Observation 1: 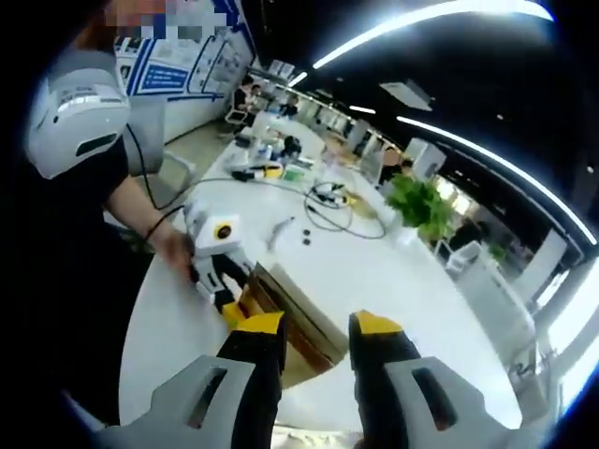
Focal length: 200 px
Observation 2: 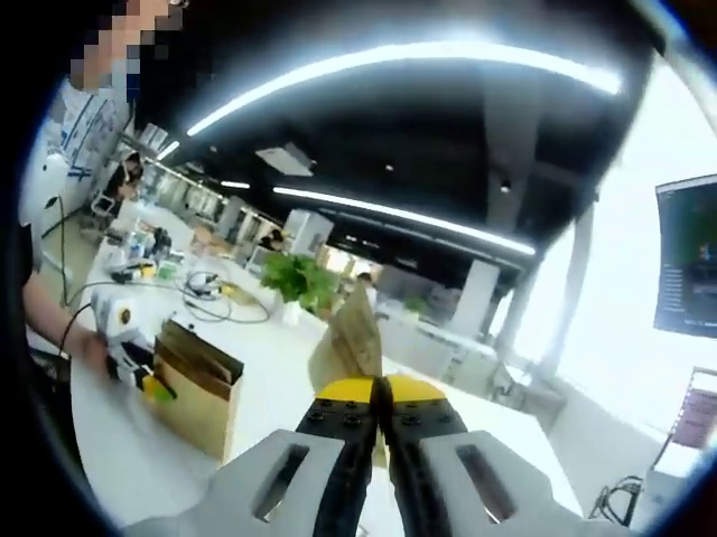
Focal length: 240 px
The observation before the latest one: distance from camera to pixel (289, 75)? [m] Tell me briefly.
The depth is 4.12 meters.
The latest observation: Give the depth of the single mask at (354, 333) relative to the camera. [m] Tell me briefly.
That's 0.13 meters.
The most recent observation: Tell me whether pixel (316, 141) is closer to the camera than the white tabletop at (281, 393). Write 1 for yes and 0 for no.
0
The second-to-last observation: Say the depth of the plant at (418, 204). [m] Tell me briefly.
0.74 meters, roughly.
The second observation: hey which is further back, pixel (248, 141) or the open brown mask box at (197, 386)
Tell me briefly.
Pixel (248, 141) lies farther out.
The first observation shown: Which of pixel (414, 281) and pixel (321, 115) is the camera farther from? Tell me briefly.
pixel (321, 115)
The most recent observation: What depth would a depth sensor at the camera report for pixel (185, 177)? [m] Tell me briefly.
It's 4.31 meters away.
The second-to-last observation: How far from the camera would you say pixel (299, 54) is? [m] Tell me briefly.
It's 3.75 meters away.
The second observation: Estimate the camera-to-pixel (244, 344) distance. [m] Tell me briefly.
Close to 0.61 meters.
